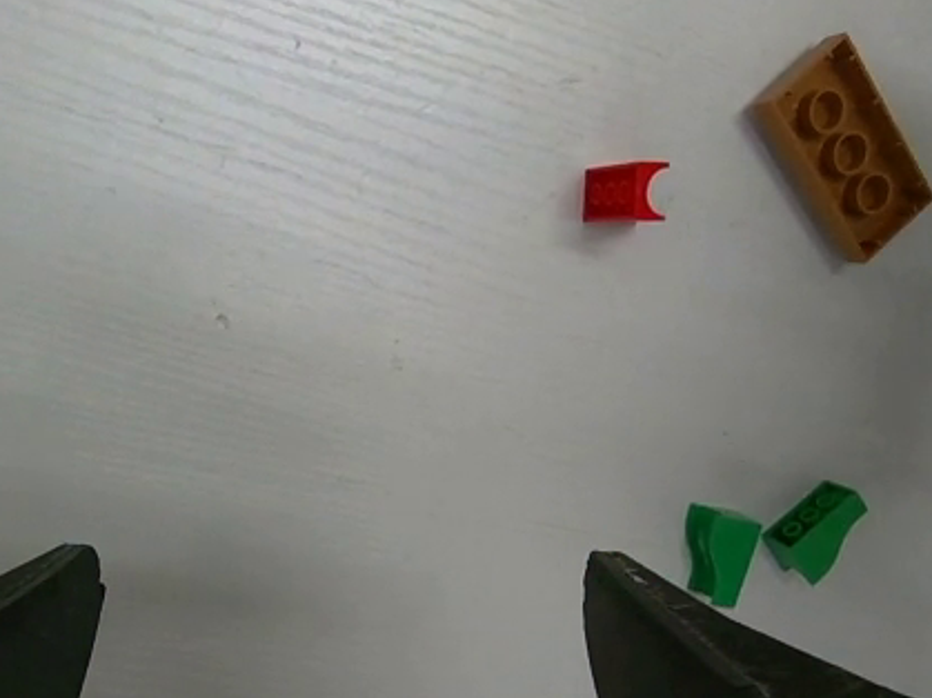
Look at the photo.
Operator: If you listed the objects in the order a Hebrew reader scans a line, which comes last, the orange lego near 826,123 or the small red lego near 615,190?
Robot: the small red lego
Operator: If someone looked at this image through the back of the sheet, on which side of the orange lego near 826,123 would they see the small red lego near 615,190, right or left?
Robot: right
